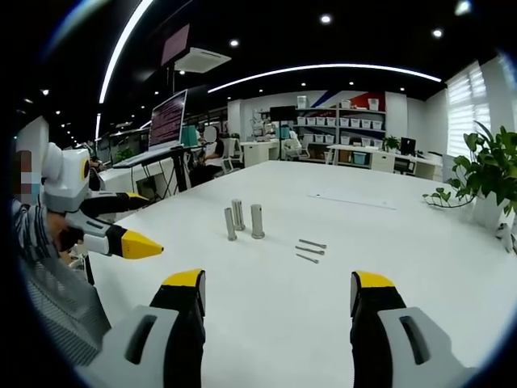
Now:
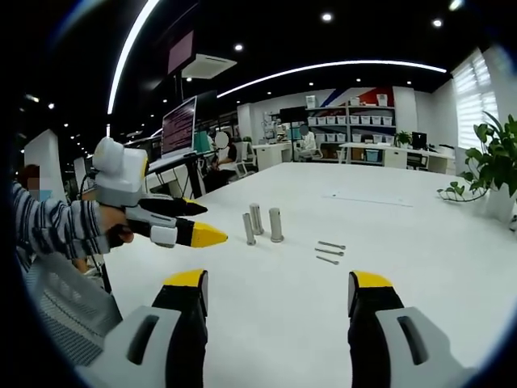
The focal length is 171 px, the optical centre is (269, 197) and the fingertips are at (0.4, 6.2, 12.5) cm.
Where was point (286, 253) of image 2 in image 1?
[267, 249]
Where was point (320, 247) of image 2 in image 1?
[300, 245]
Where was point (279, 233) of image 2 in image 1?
[261, 229]
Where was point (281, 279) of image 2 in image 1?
[261, 275]
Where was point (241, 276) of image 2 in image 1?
[221, 271]
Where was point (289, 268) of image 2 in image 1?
[269, 265]
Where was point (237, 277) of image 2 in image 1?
[216, 272]
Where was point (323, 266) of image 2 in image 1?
[303, 264]
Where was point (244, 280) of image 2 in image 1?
[224, 275]
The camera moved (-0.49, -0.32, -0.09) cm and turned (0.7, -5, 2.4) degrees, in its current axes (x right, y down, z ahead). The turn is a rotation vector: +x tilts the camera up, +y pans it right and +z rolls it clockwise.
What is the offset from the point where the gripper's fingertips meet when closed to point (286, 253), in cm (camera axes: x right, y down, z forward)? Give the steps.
Same point in image 1: (267, 249)
Lens distortion: small
Without the rotation = (267, 249) rotated by (-0.7, 5, -2.4) degrees = (284, 251)
Disparity in x = 284 − 286 = -2 px, too small to triangulate
Depth ≈ 28.7 cm
Right of the camera ≈ 3.0 cm
Down from the camera ≈ 9.7 cm
Offset = (right, down, depth) − fingertips = (3.0, 9.7, 28.7) − (0.4, 6.2, 12.5) = (2.6, 3.5, 16.2) cm
Between the fingers? no
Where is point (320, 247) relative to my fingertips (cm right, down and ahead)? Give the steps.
Same point in image 1: (300, 245)
Lens distortion: small
Without the rotation = (300, 245) rotated by (-0.7, 5, -2.4) degrees = (318, 247)
Disparity in x = 318 − 320 = -2 px, too small to triangulate
Depth ≈ 28.8 cm
Right of the camera ≈ 9.1 cm
Down from the camera ≈ 9.0 cm
Offset = (right, down, depth) − fingertips = (9.1, 9.0, 28.8) − (0.4, 6.2, 12.5) = (8.7, 2.8, 16.3) cm
Between the fingers? no
